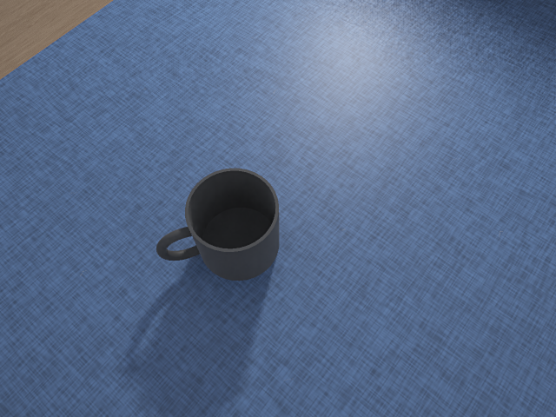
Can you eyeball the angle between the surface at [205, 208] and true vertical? 0 degrees
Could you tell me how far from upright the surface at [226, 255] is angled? 1 degree
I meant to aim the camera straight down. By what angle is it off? 27 degrees
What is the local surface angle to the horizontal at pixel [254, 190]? 90 degrees
